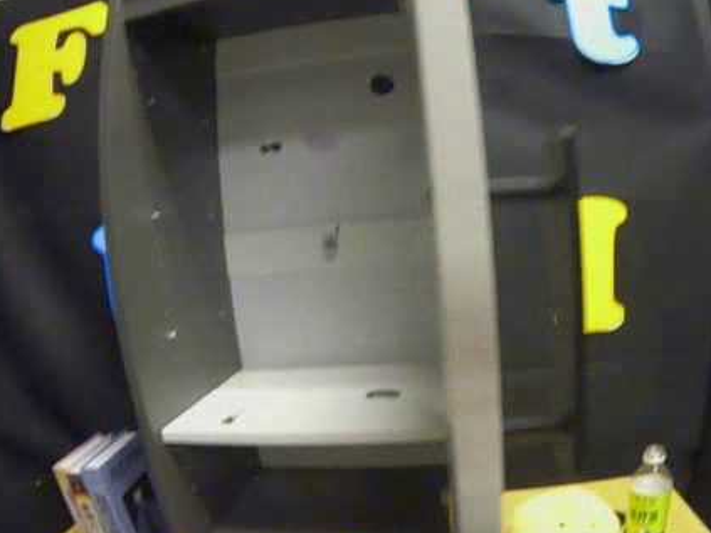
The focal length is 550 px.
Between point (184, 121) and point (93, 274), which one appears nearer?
point (184, 121)

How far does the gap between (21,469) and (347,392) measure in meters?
0.828

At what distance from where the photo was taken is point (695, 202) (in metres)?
0.980

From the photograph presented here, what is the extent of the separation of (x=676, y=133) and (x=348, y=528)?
103.3 cm

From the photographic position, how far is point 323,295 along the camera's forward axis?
820 mm

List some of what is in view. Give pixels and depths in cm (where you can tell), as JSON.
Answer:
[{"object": "green bottle", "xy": [647, 503], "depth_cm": 61.2}, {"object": "cabinet door", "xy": [452, 246]}, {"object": "grey shoe cabinet", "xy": [150, 246], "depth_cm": 62.3}]

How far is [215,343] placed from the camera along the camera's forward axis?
0.766 meters

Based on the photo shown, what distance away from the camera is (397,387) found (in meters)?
0.667

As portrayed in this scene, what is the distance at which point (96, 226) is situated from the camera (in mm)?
937

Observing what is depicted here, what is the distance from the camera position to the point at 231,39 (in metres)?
0.786

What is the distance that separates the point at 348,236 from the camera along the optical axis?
2.631 feet

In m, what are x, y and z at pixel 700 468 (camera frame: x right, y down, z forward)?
(0.806, 0.540, 1.036)

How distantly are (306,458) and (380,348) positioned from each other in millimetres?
246

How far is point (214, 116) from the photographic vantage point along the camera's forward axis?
0.811 meters

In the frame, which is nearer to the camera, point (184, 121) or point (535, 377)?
point (184, 121)

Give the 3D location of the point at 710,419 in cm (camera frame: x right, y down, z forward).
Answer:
(80.0, 38.9, 101.9)

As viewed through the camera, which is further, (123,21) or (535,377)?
(535,377)

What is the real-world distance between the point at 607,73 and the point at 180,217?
846 mm
